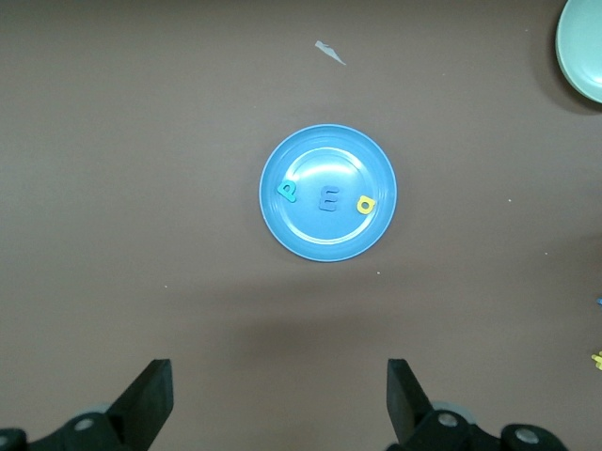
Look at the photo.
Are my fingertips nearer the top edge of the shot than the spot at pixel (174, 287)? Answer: no
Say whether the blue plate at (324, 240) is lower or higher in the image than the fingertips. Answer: higher
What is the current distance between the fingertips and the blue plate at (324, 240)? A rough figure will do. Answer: 39 cm
